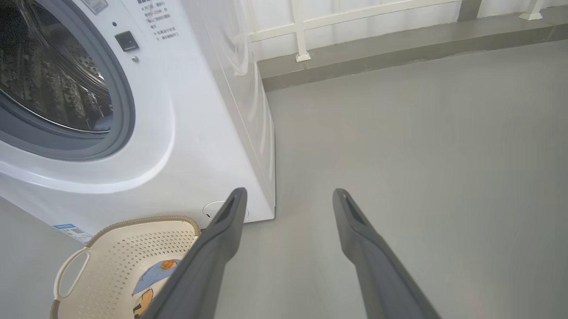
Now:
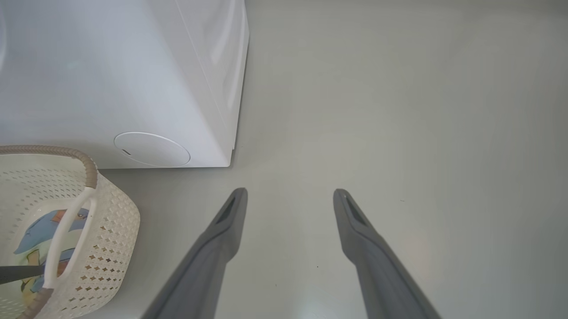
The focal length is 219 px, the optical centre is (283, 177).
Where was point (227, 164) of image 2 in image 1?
[272, 216]
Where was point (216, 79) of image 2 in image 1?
[262, 162]
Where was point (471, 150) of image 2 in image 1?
[462, 178]
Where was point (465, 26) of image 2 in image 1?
[438, 85]
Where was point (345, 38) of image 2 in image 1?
[345, 115]
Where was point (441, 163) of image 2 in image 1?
[439, 192]
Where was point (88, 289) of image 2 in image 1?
hidden
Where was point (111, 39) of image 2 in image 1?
[216, 153]
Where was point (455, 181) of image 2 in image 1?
[453, 204]
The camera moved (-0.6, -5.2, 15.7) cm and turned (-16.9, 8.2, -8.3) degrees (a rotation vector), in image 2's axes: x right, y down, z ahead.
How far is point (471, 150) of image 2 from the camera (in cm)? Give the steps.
Match in image 1: (462, 178)
Lens distortion: small
Without the rotation = (462, 178) rotated by (16.9, -8.2, 8.3) degrees = (421, 137)
Parallax in x = 421 - 471 = -50 px
Pixels from centre = 421 - 283 = 138 px
Depth = (focal length × move right - pixels from centre × move ahead) / parallax = (219 × (-0.6) - 138 × 15.7) / (-50) = (-131.4 - 2166.6) / (-50) = -2298 / (-50) = 46.0 cm
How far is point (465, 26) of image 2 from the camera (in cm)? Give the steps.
Match in image 1: (438, 85)
Lens distortion: too large to triangulate
Depth by eye ≈ 67.8 cm
